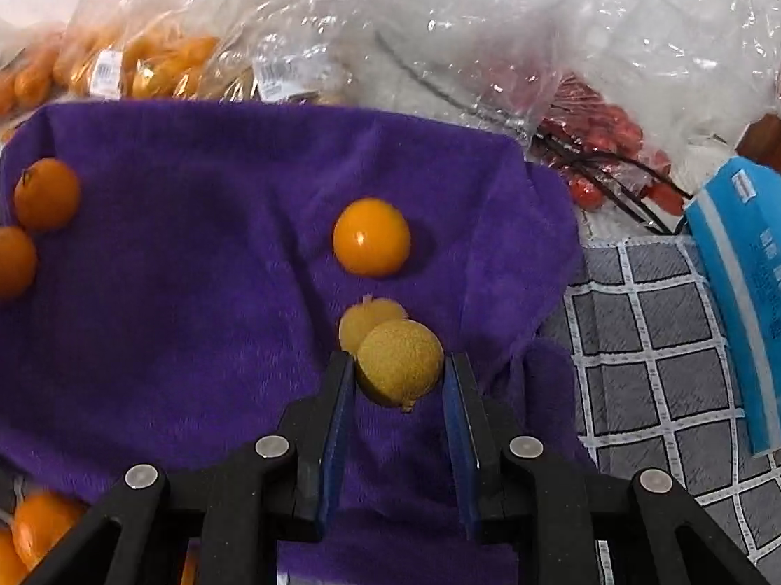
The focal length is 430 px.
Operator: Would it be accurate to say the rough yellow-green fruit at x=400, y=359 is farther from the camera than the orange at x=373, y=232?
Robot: No.
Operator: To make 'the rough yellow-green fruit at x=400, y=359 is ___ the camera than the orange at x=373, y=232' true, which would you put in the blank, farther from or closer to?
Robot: Closer to.
